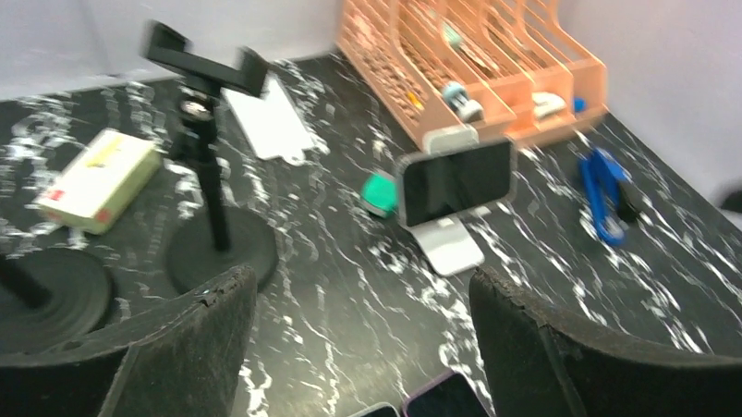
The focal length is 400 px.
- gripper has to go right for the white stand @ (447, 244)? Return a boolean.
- true
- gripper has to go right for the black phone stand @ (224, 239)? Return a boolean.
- false
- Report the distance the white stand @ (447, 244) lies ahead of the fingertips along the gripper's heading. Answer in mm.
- 202 mm
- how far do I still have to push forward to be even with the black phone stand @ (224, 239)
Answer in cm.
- 15.4 cm
